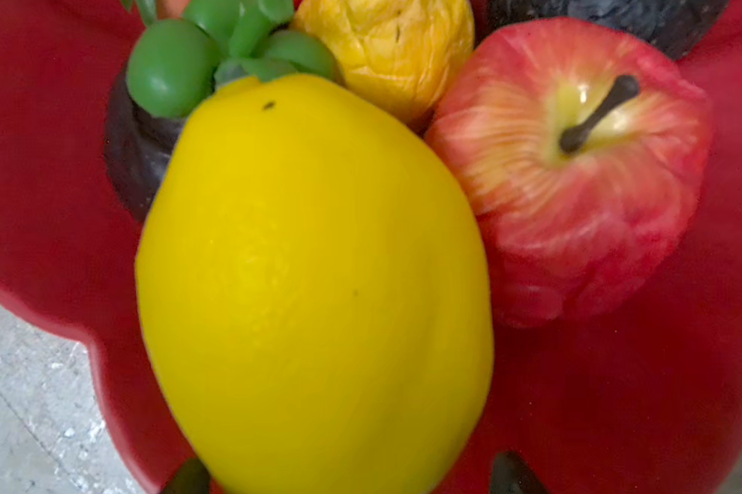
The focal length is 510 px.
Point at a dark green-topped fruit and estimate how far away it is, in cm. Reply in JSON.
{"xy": [175, 63], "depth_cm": 11.4}
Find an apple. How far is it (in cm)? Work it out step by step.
Pixel: (576, 164)
Opposite edges: (529, 22), (634, 293)
Apparent span = sqrt((634 - 529)**2 + (293 - 22)**2) = 291 px
Actual span ~ 6.2 cm
Distance from the camera = focal length * actual span / apparent span = 510 * 6.2 / 291 = 10.9 cm
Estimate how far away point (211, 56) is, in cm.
11.8
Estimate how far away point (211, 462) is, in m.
0.086
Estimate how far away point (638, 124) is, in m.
0.110
